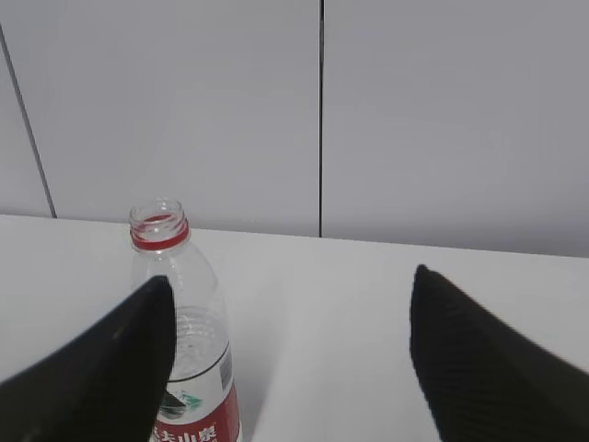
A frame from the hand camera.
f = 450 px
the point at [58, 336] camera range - 0.479 meters
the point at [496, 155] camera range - 0.551 meters
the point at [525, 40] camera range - 0.481 meters
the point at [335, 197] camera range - 0.610 meters
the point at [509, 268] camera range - 0.560 meters
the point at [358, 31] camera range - 0.500 meters
